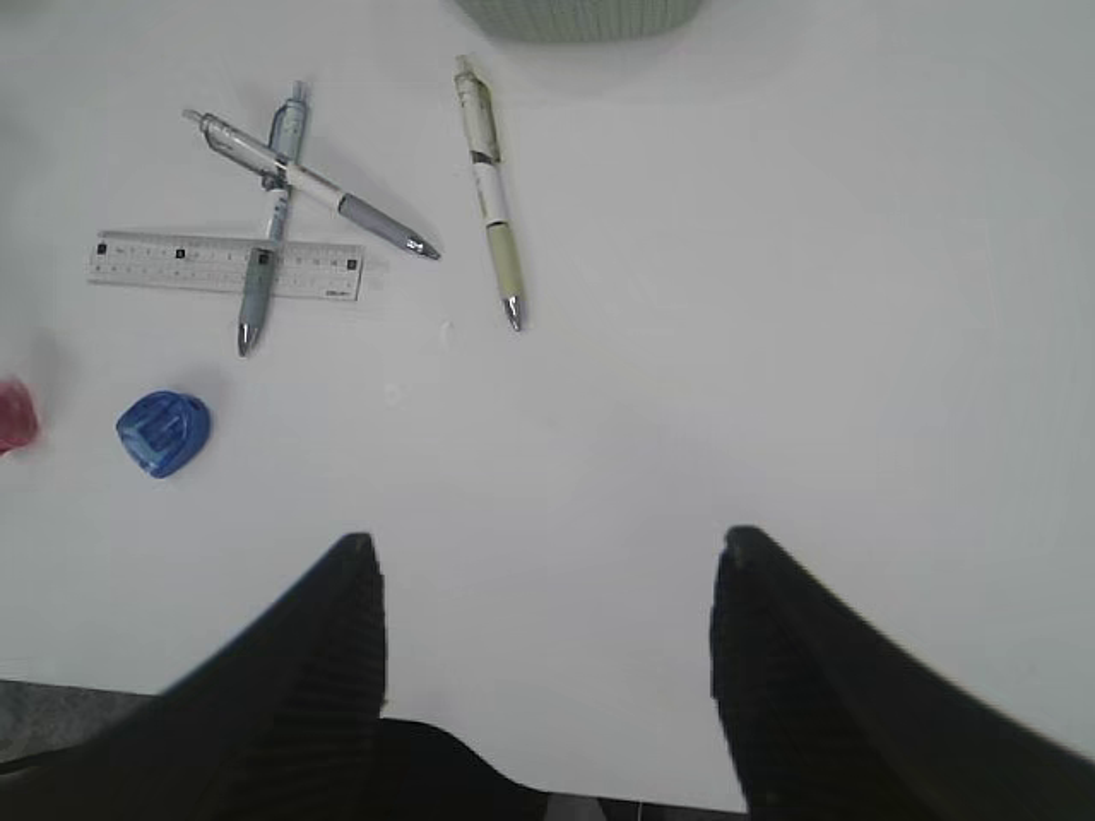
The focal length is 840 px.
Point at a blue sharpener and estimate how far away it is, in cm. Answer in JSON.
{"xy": [165, 428], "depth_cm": 42.5}
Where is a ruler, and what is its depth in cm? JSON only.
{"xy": [149, 260], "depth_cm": 45.5}
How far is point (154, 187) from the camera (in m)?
0.462
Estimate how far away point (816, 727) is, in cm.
8.1
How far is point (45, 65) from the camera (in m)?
0.483
